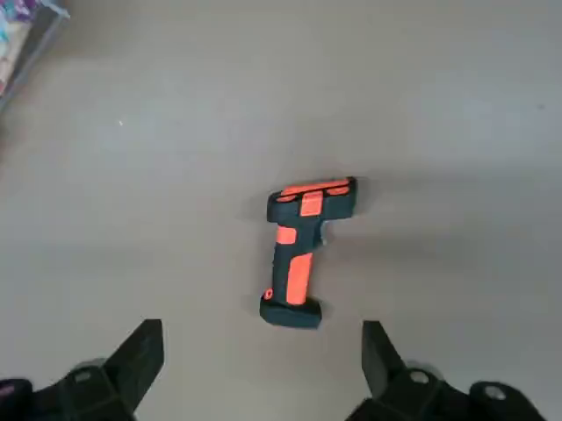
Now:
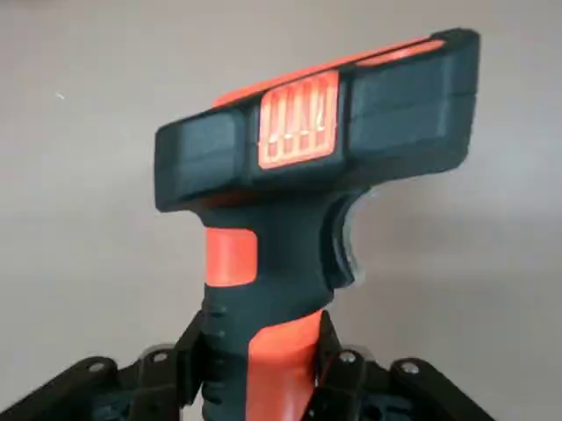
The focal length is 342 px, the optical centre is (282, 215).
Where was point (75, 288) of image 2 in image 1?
[133, 268]
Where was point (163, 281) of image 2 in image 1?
[200, 260]
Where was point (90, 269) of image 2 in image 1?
[144, 254]
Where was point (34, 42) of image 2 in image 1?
[91, 82]
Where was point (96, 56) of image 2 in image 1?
[140, 91]
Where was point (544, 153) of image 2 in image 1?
[479, 158]
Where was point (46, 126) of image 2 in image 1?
[103, 147]
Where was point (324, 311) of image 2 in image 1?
on the gripper
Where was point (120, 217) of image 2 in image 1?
[165, 214]
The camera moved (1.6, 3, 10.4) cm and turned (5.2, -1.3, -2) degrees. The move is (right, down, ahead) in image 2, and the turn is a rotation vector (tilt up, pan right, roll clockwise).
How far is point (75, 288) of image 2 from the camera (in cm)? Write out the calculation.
Same point in image 1: (133, 268)
Lens distortion: small
Corrected for the turn = (133, 268) rotated by (-5.2, 1.3, 2) degrees = (137, 294)
Disparity in x = 137 - 75 = 62 px
Pixels from centre = 137 - 282 = -145 px
Depth = (focal length * move right - pixels from centre * move ahead) / disparity = (342 * 1.6 - (-145) * 10.4) / 62 = (547.2 - (-1508)) / 62 = 2055.2 / 62 = 33.1 cm
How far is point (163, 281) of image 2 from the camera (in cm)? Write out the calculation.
Same point in image 1: (200, 260)
Lens distortion: small
Corrected for the turn = (200, 260) rotated by (-5.2, 1.3, 2) degrees = (205, 289)
Disparity in x = 205 - 163 = 42 px
Pixels from centre = 205 - 282 = -77 px
Depth = (focal length * move right - pixels from centre * move ahead) / disparity = (342 * 1.6 - (-77) * 10.4) / 42 = (547.2 - (-800.8)) / 42 = 1348 / 42 = 32.1 cm
